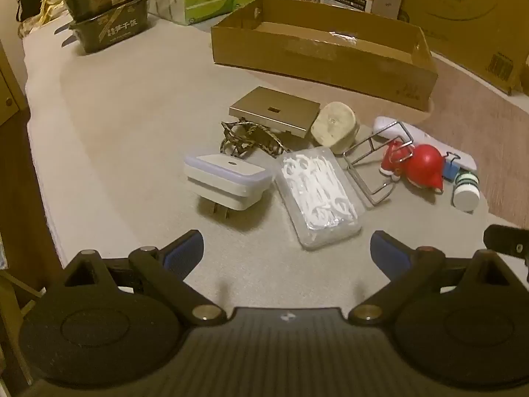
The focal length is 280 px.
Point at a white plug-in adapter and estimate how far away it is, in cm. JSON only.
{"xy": [225, 179], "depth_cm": 19.7}
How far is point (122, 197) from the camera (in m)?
0.237
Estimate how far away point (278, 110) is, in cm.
29.7
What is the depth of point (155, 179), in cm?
25.6
